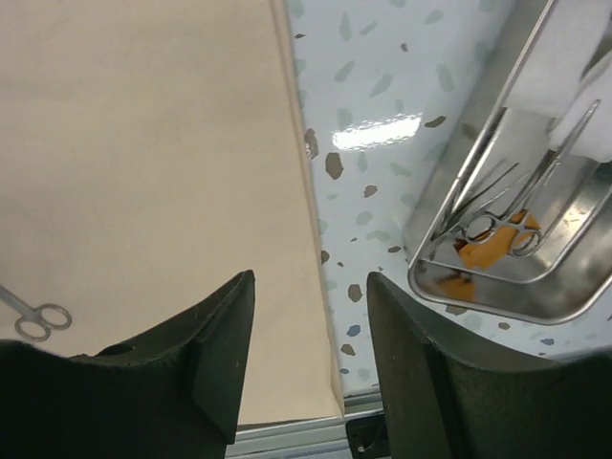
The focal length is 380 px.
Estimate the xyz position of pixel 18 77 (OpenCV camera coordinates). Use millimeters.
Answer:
(-178, -95, 224)

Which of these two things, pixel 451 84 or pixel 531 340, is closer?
pixel 451 84

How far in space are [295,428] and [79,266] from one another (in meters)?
0.285

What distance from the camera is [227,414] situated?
0.340ft

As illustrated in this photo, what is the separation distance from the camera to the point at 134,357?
0.219 ft

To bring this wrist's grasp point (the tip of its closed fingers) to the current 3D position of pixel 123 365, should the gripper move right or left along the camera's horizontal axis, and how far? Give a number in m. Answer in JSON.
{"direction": "left", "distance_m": 0.024}

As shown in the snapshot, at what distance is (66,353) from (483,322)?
39.1 cm

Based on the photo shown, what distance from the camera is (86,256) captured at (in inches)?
11.47

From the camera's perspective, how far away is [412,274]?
10.39 inches

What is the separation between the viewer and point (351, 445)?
1.406 ft

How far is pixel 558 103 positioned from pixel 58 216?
349 millimetres

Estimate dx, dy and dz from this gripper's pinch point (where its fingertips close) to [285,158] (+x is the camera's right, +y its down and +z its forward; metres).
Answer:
(-0.018, -0.071, 0.109)

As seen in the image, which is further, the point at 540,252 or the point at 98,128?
the point at 540,252

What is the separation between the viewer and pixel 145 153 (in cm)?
25.2

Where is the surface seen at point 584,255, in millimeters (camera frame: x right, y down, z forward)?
(219, 16, 301)

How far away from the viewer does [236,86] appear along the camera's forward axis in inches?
9.18

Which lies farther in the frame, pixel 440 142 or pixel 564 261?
pixel 564 261

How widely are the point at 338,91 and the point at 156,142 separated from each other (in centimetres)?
12.5

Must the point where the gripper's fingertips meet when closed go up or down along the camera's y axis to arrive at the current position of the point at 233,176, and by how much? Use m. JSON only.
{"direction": "up", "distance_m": 0.059}

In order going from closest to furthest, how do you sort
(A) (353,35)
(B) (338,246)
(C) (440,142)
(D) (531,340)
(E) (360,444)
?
(A) (353,35)
(C) (440,142)
(B) (338,246)
(D) (531,340)
(E) (360,444)

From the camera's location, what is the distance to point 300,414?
0.402m

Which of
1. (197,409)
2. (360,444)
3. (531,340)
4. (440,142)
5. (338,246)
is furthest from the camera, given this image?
(360,444)

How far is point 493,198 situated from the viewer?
285 millimetres

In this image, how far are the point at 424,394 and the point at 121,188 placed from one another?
0.836 feet

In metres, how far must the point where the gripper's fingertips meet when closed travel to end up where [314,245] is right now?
0.148

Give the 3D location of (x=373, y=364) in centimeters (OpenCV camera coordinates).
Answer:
(6.0, 13.0, 37.8)

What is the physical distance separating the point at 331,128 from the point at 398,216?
0.087 m
